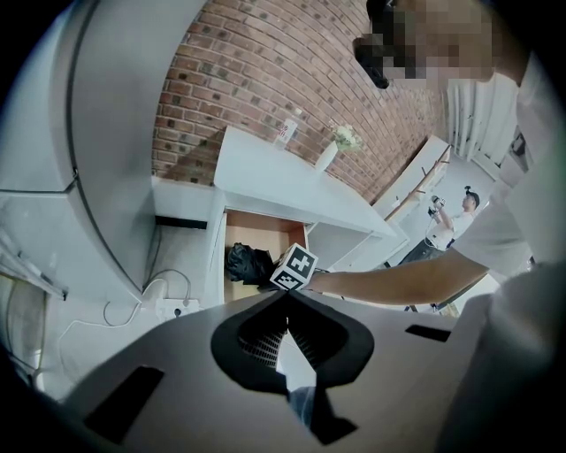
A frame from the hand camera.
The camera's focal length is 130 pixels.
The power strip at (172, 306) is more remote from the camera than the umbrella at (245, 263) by 19 centimetres.
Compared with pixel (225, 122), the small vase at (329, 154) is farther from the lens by 18 centimetres.
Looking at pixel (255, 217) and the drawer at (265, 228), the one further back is the drawer at (265, 228).
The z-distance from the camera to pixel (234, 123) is 56 centimetres.
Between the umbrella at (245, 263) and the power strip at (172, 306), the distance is 62 centimetres.
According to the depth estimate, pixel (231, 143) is 37 centimetres from the camera.
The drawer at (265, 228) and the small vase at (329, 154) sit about 59 centimetres from each other.
